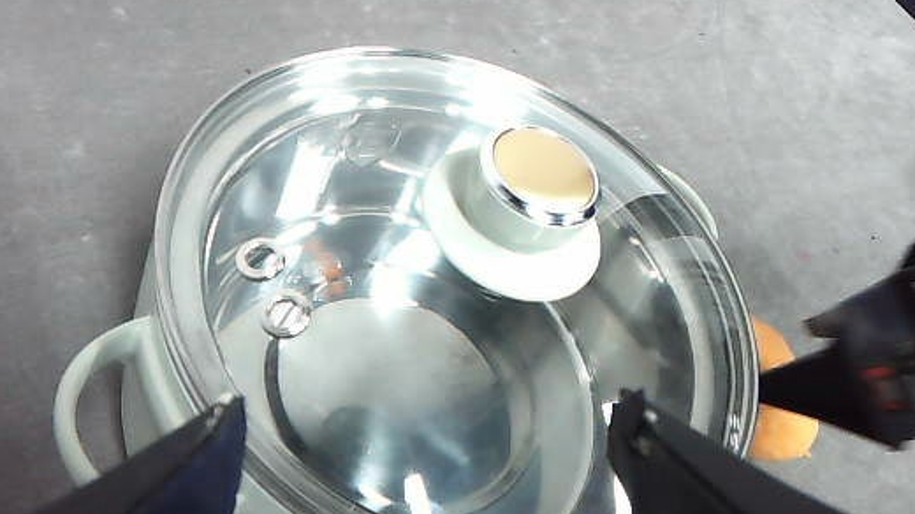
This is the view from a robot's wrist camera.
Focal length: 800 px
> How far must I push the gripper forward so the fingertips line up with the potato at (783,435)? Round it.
~28 centimeters.
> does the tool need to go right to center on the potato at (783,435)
Yep.
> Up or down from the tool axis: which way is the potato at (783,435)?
Down.
